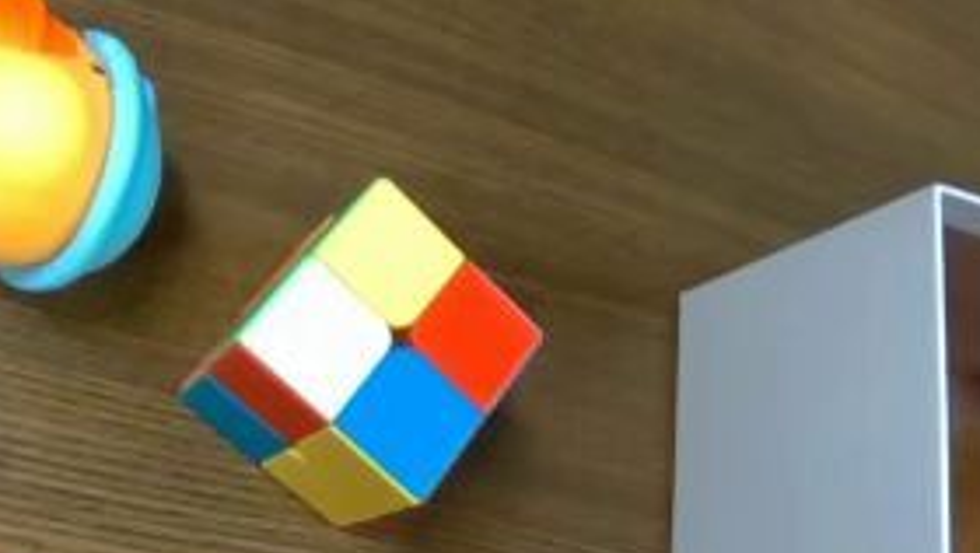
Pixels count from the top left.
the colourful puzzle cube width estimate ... 5.1 cm
